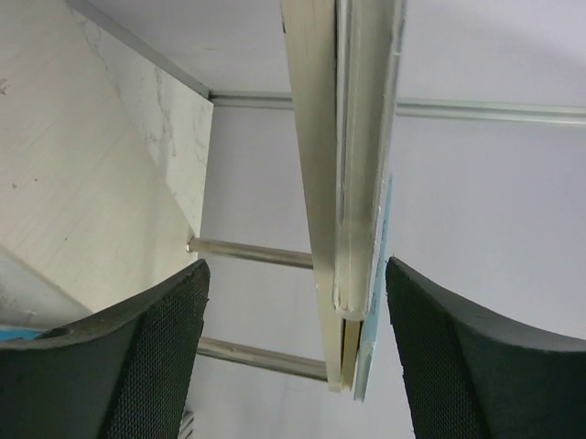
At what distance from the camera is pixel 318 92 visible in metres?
0.114

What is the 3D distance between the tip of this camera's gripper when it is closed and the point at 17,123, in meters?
0.293

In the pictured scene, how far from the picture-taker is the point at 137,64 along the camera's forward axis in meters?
0.518

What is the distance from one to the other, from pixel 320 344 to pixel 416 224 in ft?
1.062

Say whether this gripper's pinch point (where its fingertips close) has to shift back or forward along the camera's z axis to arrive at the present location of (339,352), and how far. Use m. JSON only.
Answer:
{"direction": "forward", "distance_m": 0.180}

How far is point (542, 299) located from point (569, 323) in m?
0.064

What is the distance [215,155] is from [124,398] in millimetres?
770

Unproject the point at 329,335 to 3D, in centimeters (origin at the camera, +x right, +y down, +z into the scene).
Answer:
(2.6, 9.7, 30.2)

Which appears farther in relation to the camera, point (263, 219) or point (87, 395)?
point (263, 219)

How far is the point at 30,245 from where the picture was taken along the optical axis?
1.049ft

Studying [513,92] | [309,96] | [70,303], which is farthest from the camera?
[513,92]

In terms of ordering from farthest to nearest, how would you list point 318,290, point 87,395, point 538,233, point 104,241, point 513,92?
point 538,233 > point 513,92 > point 104,241 > point 318,290 > point 87,395

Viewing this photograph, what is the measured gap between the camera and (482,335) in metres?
0.073

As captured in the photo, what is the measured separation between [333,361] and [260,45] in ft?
1.465

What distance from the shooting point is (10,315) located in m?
0.376

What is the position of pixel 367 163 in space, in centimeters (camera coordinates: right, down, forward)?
(2.4, -2.0, 12.7)

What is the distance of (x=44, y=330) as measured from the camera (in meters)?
0.419

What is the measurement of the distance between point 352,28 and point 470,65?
51.7 cm

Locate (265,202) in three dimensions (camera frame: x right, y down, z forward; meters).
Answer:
(-0.073, -0.040, 0.788)

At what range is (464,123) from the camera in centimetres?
69.8

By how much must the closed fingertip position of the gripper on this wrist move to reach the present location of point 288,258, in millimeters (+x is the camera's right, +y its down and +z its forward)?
(-13, 39, 401)

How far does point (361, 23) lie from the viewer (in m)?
0.095

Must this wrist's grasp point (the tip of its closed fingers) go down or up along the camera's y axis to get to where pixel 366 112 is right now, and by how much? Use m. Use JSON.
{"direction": "up", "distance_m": 0.053}

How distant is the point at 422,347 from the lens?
0.103 metres

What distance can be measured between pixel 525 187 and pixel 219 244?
1.902ft

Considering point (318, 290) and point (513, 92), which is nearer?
point (318, 290)
